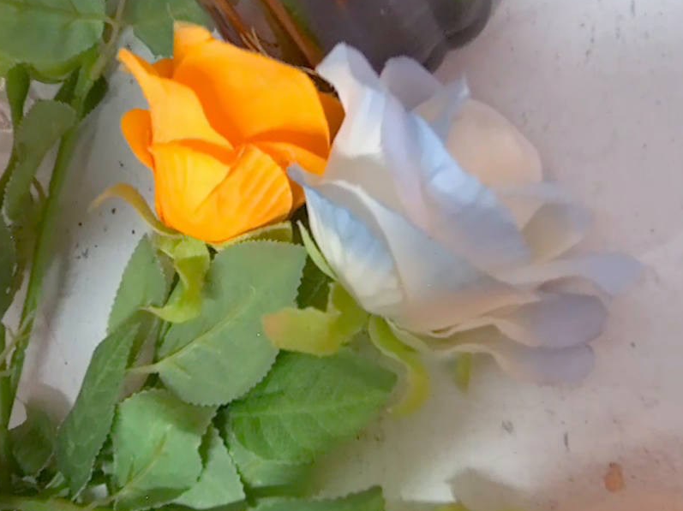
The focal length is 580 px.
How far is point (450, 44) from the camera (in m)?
0.169
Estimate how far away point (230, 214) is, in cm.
16.6
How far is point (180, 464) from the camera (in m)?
0.172
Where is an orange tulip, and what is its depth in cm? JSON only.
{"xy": [232, 121], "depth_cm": 15.8}
